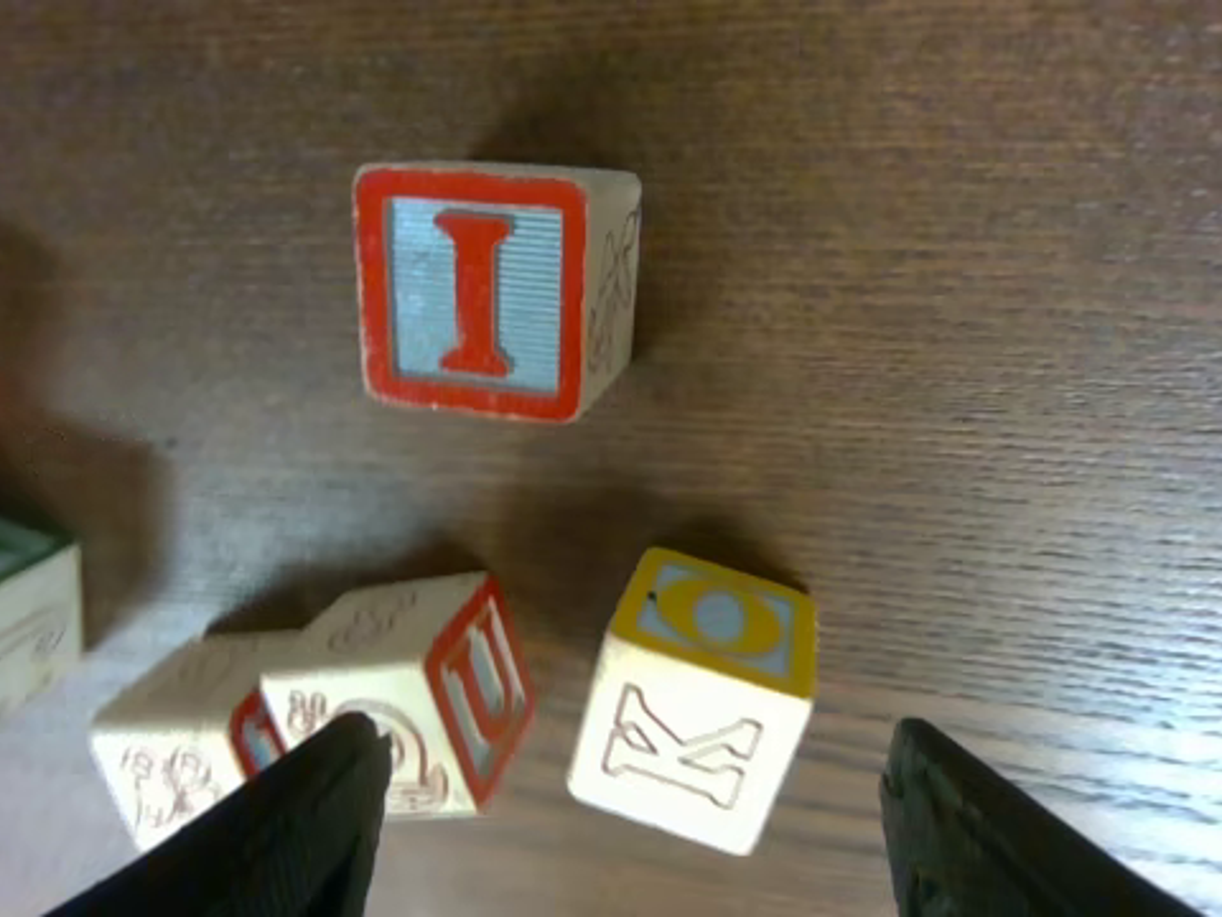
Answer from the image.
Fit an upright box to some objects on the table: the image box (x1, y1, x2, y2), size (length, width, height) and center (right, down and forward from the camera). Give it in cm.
1. wooden alphabet block: [356, 163, 642, 423], [3.1, 3.0, 3.1], [-1.3, -2.5, 11.6] cm
2. wooden alphabet block: [568, 548, 817, 856], [3.0, 2.9, 3.2], [1.4, 3.5, 13.0] cm

